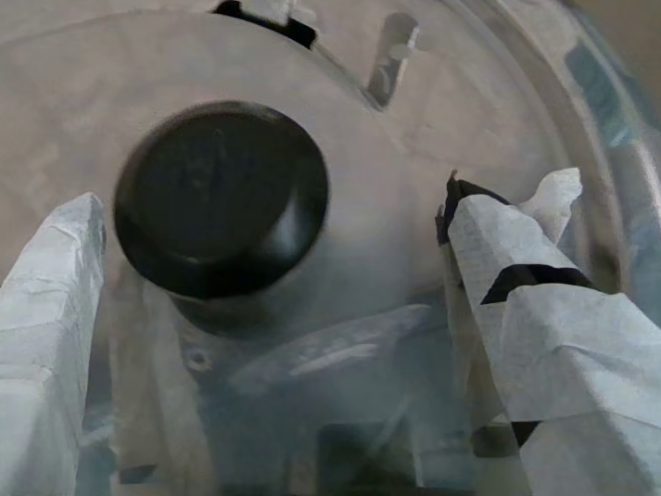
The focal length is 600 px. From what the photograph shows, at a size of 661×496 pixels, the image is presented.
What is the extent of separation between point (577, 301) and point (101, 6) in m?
0.152

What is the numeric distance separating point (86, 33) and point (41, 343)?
0.124 m

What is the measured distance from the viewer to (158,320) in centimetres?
9.6

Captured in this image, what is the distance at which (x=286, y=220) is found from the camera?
8.9cm

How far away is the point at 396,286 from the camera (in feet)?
0.325

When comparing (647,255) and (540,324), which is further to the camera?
(647,255)

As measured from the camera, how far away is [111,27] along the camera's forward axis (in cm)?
15.5

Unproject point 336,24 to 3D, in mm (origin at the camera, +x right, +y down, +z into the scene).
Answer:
(1, -60, 161)

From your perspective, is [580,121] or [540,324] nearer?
[540,324]

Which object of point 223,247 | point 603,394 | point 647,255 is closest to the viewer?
point 603,394

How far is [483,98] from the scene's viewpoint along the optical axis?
0.152 metres

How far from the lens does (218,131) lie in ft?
0.300

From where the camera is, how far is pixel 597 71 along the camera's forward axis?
14.7 centimetres

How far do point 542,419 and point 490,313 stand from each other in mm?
17

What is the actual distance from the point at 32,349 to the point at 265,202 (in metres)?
0.040

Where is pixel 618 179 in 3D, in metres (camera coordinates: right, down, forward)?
(0.060, -0.015, 0.138)

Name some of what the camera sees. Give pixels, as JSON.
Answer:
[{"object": "black knob", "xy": [220, 197]}]

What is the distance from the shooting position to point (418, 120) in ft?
0.488
